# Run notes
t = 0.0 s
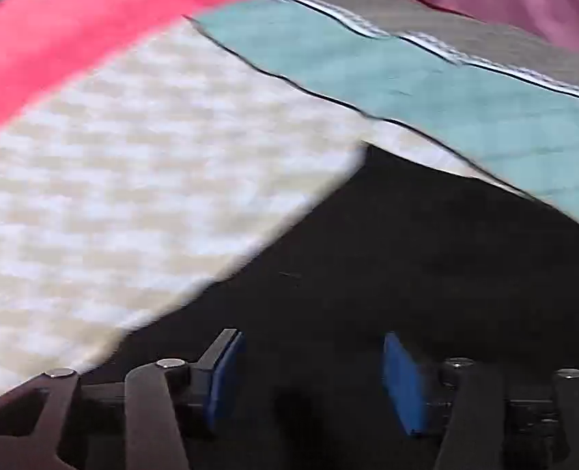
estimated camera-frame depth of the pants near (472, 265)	8.5 in.
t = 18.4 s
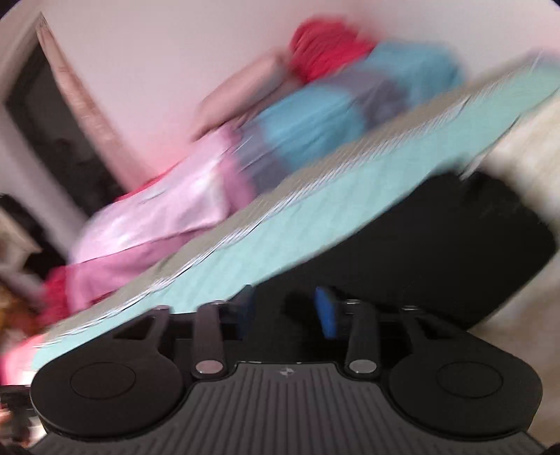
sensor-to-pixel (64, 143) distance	56.0 in.
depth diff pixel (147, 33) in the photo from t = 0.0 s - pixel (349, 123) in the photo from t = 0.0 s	4.8 in.
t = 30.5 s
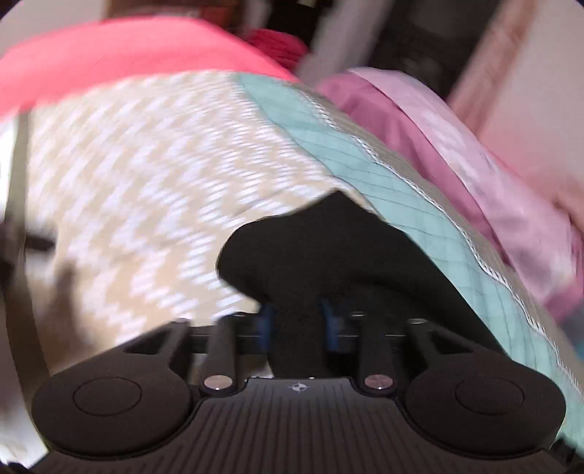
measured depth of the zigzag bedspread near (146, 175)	8.3 in.
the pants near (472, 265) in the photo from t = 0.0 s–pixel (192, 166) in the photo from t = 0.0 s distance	7.6 in.
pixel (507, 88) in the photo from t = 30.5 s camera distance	32.9 in.
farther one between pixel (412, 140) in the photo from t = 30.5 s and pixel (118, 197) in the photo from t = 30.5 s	Pixel (412, 140) in the photo from t = 30.5 s.
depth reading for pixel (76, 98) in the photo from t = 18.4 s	39.6 in.
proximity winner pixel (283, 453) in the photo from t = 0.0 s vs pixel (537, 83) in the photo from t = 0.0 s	Pixel (283, 453) in the photo from t = 0.0 s.
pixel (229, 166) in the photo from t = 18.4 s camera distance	28.7 in.
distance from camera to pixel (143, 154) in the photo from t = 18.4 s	52.5 in.
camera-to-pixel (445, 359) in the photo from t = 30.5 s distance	2.4 in.
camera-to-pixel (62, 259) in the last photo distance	5.4 in.
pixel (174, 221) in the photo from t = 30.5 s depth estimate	7.4 in.
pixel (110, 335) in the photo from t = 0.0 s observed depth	9.7 in.
